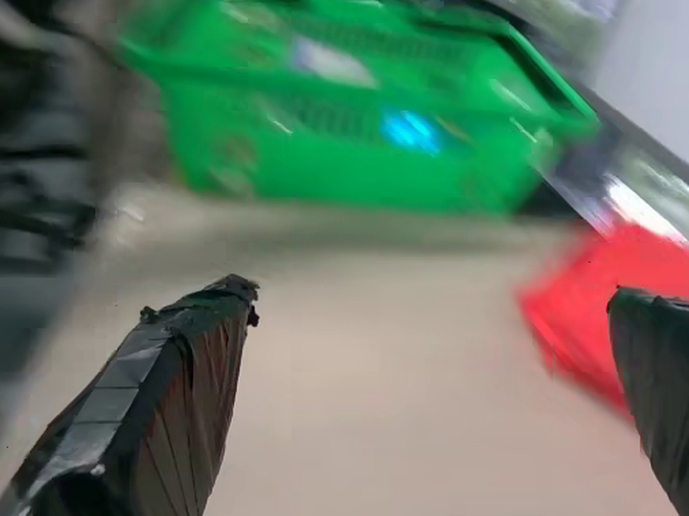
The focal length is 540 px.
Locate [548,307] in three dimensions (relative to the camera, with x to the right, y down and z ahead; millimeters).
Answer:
(135, 32, 353)

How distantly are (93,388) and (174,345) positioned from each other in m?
0.011

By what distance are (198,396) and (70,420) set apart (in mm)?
17

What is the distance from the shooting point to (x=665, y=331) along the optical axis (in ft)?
0.261

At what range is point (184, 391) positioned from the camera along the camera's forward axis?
2.75 inches

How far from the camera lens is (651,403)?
0.084m

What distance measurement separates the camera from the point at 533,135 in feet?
1.331

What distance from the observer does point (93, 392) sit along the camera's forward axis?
64mm

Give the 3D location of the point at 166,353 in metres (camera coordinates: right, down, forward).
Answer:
(-0.023, 0.012, 0.070)

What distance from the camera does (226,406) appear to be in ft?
0.302

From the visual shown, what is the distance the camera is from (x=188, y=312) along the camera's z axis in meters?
0.083

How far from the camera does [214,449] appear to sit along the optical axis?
0.085 metres

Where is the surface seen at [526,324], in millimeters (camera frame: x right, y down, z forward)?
(128, 47, 374)

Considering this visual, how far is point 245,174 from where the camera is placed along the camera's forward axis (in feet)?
1.306
